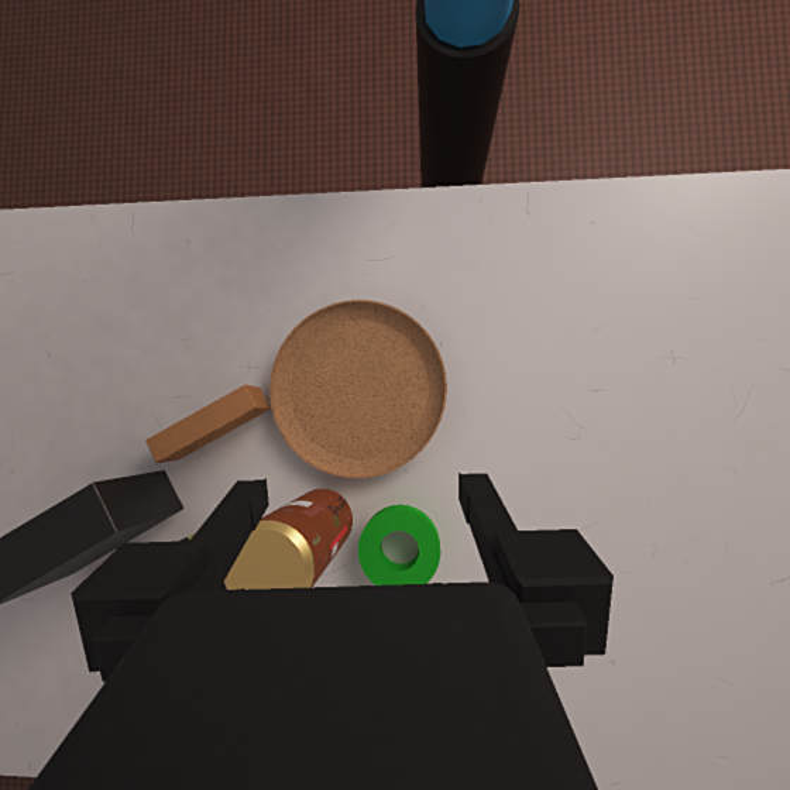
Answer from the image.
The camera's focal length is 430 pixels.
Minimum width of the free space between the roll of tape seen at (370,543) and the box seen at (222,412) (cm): 12.9 centimeters
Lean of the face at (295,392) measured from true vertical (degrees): 88°
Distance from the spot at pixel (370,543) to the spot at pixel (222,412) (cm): 16.1 centimeters
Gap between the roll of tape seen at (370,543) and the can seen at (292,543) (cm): 1.0 centimeters
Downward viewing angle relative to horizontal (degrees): 84°
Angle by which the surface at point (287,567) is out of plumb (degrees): 90°
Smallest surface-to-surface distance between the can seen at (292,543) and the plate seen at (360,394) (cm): 1.4 centimeters
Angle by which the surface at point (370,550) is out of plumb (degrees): 90°
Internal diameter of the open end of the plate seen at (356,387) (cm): 14.8 centimeters
